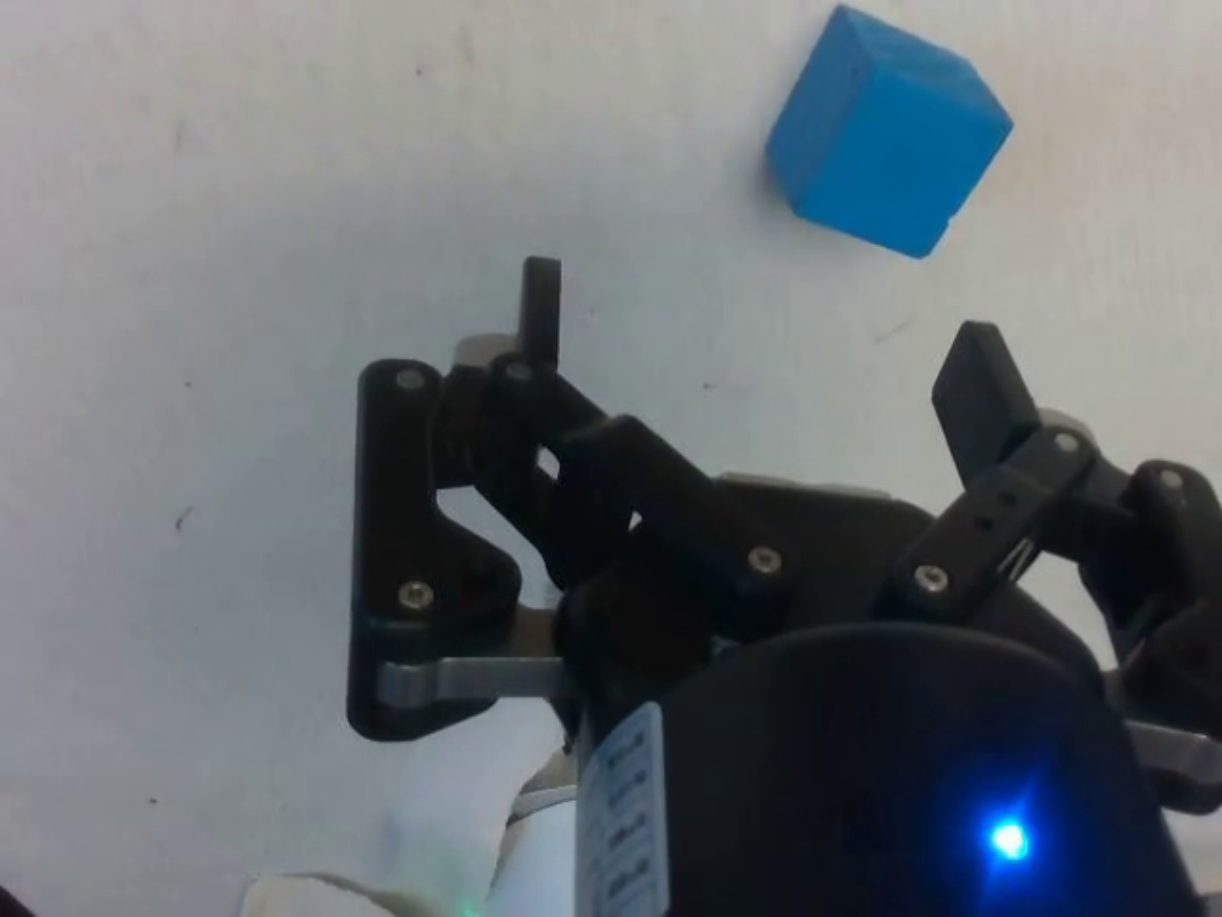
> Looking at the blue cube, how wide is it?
67 mm
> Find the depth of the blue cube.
338 mm
